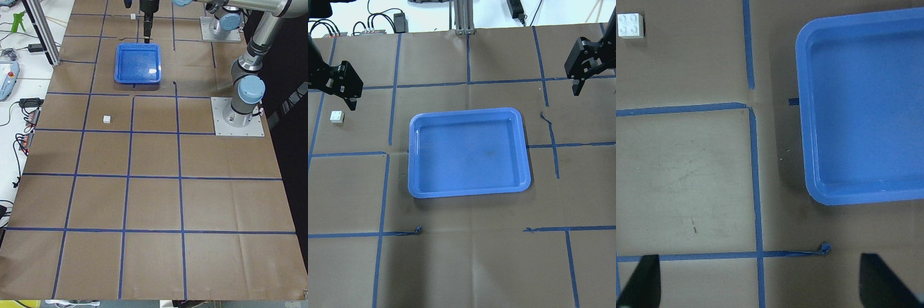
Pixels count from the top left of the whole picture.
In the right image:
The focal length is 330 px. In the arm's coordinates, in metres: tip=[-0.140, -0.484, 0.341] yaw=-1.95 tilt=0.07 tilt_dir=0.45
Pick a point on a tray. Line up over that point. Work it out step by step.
Tray: pixel (808, 111)
Going straight down, the gripper lands at: (757, 162)
Offset right in the picture ≈ 0.073 m
Offset up in the picture ≈ 0.077 m
Picture right, in the arm's axes = (cos(yaw), sin(yaw)) = (cos(-1.95), sin(-1.95)) = (-0.370, -0.929)
Picture up, in the arm's axes = (-sin(yaw), cos(yaw)) = (0.929, -0.370)
Move = offset right * picture right + offset up * picture up = 0.073 * (-0.370, -0.929) + 0.077 * (0.929, -0.370) = (0.045, -0.096) m
Target = tip + move = (-0.140, -0.484) + (0.045, -0.096) = (-0.095, -0.580) m
Distance to move = sqrt(0.045^2 + (-0.096)^2) = 0.106 m
Lined up to begin with (within 0.02 m)? 0.106 >= 0.02, so no
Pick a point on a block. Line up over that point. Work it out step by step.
Block: pixel (630, 25)
Going straight down, the gripper lands at: (757, 162)
Offset right in the picture ≈ -0.186 m
Offset up in the picture ≈ 0.208 m
Picture right, in the arm's axes = (cos(yaw), sin(yaw)) = (cos(-1.95), sin(-1.95)) = (-0.370, -0.929)
Picture up, in the arm's axes = (-sin(yaw), cos(yaw)) = (0.929, -0.370)
Move = offset right * picture right + offset up * picture up = -0.186 * (-0.370, -0.929) + 0.208 * (0.929, -0.370) = (0.262, 0.096) m
Target = tip + move = (-0.140, -0.484) + (0.262, 0.096) = (0.122, -0.388) m
Distance to move = sqrt(0.262^2 + 0.096^2) = 0.279 m
Lined up to begin with (within 0.02 m)? 0.279 >= 0.02, so no
